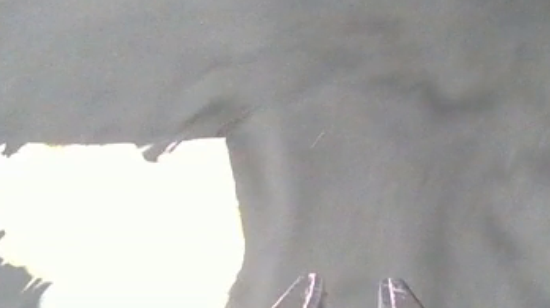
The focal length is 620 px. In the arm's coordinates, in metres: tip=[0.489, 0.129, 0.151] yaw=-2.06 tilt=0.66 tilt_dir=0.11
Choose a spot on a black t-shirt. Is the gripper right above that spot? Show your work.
Black t-shirt: pixel (493, 103)
Going straight down, the gripper lands at: (478, 161)
Gap right in the image ≈ 0.005 m
Gap up in the image ≈ 0.025 m
Image right, in the arm's axes = (cos(yaw), sin(yaw)) = (cos(-2.06), sin(-2.06)) = (-0.470, -0.883)
Image up, in the arm's axes = (-sin(yaw), cos(yaw)) = (0.883, -0.470)
Move = gap right · image right + gap up · image up = 0.005 · (-0.470, -0.883) + 0.025 · (0.883, -0.470) = (0.020, -0.016) m
New position = tip + move = (0.489, 0.129) + (0.020, -0.016) = (0.509, 0.113) m
Length of the move = √(0.020² + (-0.016)²) = 0.026 m
Lined up (within 0.02 m)? 0.026 ≥ 0.02, so no
